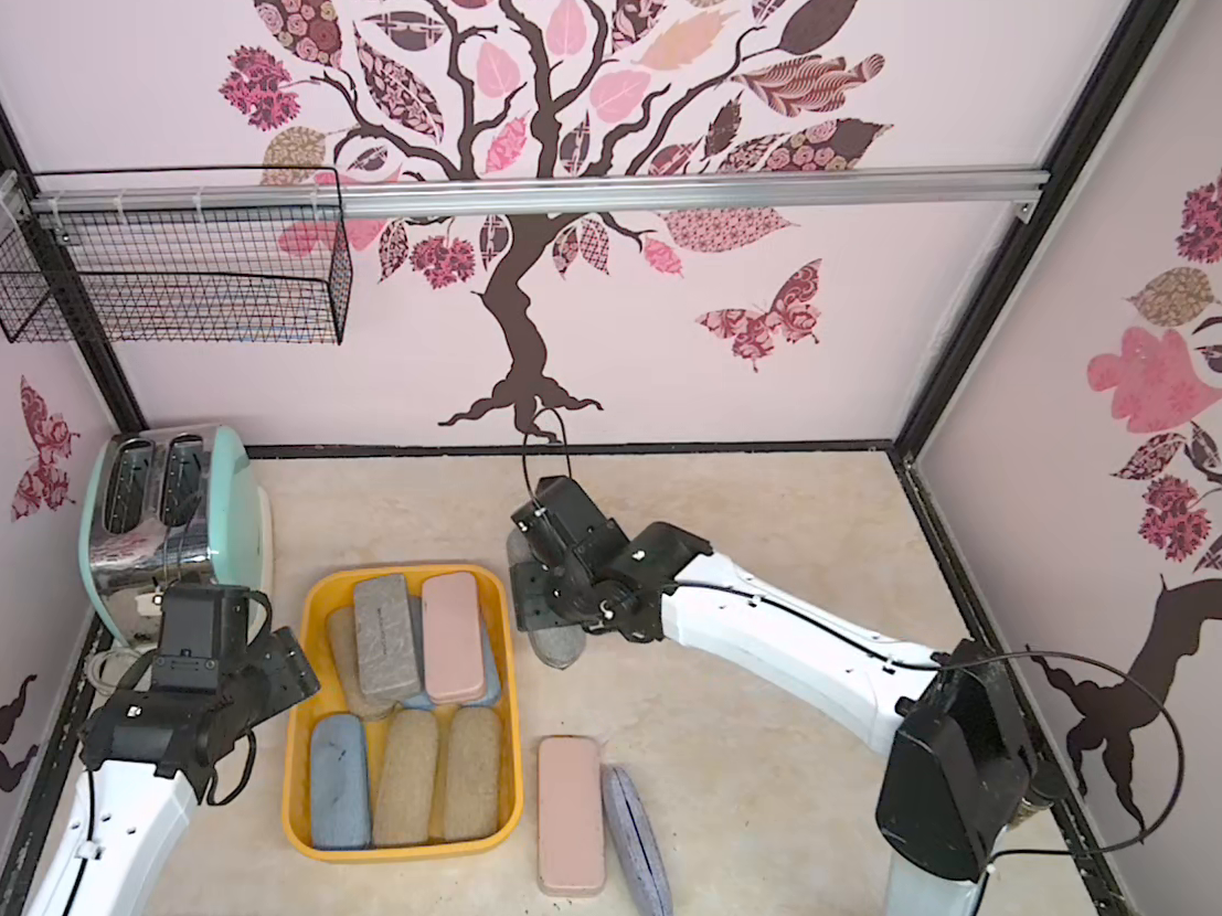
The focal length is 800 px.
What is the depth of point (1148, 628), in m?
0.834
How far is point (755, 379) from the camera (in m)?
1.202
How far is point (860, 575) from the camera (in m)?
1.087
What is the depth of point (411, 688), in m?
0.904
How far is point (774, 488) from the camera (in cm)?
119.0
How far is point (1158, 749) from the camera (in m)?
0.833
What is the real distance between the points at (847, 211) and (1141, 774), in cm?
71.8
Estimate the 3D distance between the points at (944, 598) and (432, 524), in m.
0.704
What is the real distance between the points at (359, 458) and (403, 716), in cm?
46.5
